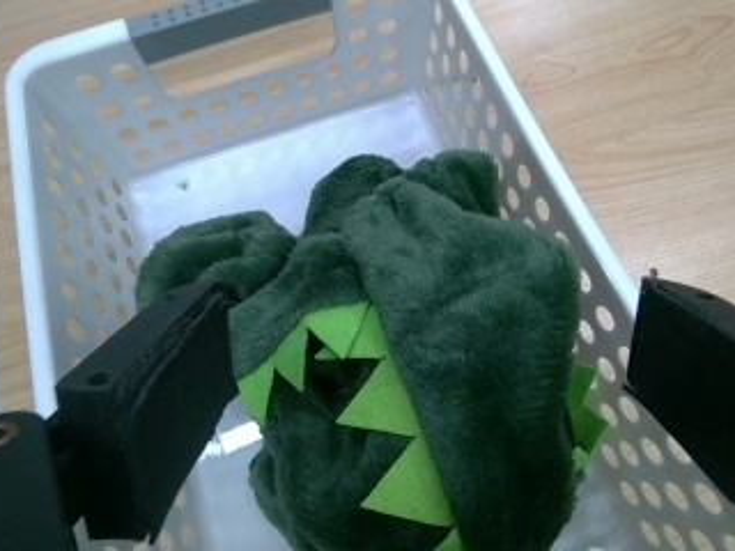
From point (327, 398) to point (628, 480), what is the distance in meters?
0.118

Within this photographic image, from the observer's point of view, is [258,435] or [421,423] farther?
[258,435]

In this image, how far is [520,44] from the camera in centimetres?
27.4

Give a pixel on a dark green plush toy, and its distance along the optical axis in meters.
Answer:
(432,285), 0.119 meters

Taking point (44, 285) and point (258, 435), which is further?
point (258, 435)

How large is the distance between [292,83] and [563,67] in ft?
0.484

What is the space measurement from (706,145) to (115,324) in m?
0.284

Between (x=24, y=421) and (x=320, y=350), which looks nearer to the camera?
(x=24, y=421)

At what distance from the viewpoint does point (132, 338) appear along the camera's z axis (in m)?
0.075

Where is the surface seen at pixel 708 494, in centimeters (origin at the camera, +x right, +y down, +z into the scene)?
(9.3, 6.0, 13.3)

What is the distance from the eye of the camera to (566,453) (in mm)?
106

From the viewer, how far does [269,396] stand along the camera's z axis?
14.9 centimetres

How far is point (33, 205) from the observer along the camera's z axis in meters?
0.164

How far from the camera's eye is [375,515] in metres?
0.113

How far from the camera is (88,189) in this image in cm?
20.6

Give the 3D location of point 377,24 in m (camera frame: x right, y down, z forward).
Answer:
(0.005, -0.110, 0.218)

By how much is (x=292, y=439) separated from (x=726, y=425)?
0.344ft

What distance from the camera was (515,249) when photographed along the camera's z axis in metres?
0.121

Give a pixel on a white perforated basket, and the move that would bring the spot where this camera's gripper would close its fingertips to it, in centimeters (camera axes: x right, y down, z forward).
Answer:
(65, 161), offset (-12.9, -5.1, 8.1)
